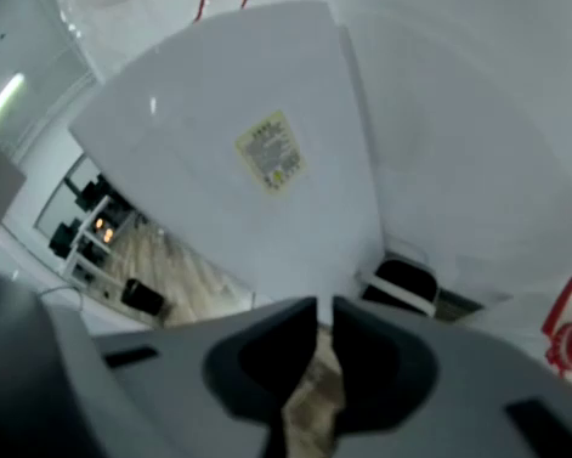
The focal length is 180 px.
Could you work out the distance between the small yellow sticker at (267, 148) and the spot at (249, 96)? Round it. 5 cm
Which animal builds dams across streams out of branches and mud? Beavers build dams from branches and mud.
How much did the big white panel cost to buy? The photo can't show that.
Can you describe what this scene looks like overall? A wide, distorted view shows a large, smooth white surface with a printed label on it, and dark gripper fingers at the bottom edge. To the left there is a room with a wood-look floor, some dark equipment and a bright ceiling light. Some red markings show at the top and right edges.
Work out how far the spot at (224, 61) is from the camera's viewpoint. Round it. 10 cm
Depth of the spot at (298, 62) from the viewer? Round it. 13 cm
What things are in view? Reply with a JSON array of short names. ["white panel", "printed label", "gripper fingers", "wood-look floor", "ceiling light", "dark equipment", "red markings"]
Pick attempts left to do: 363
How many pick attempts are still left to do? 363 pick attempts
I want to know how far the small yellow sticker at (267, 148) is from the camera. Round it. 16 cm
